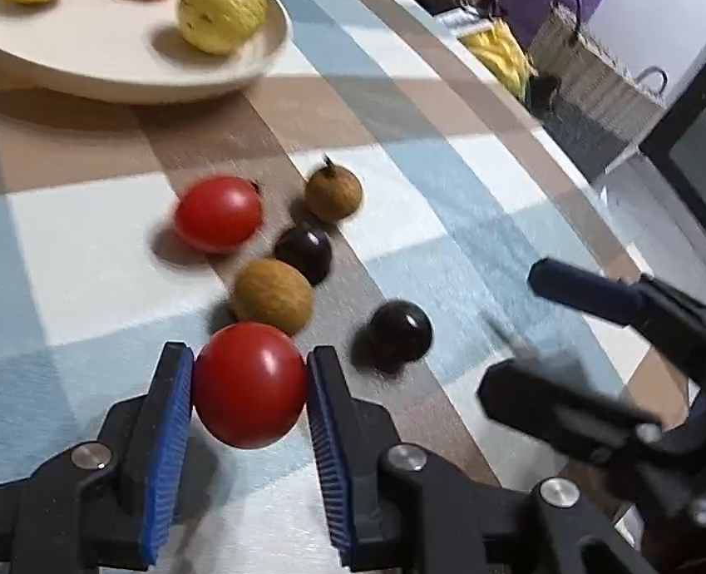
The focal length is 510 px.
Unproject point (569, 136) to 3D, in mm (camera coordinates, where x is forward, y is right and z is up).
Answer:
(1242, 593, 377)

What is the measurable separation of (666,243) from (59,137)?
239.8 centimetres

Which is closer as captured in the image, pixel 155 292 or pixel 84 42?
pixel 155 292

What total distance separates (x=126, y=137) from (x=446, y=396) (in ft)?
0.656

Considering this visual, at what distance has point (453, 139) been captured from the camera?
1.252ft

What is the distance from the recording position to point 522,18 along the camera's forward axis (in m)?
1.401

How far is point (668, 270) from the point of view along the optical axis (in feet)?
6.034

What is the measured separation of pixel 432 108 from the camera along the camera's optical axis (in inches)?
15.65

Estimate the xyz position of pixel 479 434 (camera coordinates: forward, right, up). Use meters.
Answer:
(0.232, 0.062, -0.070)

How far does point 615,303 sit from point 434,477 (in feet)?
0.612

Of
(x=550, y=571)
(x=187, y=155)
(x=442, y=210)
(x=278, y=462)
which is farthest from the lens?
(x=442, y=210)

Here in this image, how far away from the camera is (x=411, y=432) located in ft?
0.704

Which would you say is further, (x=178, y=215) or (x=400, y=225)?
(x=400, y=225)

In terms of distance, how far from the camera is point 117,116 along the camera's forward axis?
0.763 feet

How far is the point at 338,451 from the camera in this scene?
0.286 ft

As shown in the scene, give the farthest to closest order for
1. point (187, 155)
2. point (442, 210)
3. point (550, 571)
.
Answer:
point (442, 210)
point (187, 155)
point (550, 571)

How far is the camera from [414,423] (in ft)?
0.715

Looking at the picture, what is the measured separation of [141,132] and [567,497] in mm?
242

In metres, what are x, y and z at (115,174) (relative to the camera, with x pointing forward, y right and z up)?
(0.212, -0.108, 0.051)

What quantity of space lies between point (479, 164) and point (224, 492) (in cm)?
30.4

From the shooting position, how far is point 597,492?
0.641 ft

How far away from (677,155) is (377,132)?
8.256ft

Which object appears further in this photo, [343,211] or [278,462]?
[343,211]
